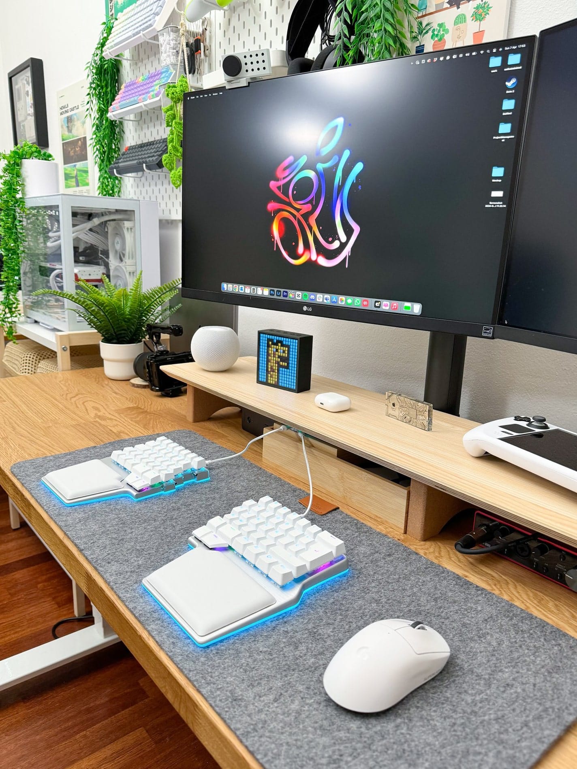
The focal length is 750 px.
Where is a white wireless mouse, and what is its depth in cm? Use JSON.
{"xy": [384, 664], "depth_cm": 66.4}
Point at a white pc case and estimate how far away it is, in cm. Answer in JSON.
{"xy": [85, 250], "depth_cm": 193.0}
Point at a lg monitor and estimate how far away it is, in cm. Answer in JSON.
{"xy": [361, 188], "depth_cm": 104.3}
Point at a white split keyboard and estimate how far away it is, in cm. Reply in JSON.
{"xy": [245, 569], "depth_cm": 82.4}
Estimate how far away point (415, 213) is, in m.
0.996
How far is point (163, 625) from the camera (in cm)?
75.0
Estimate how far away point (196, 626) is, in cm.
73.3
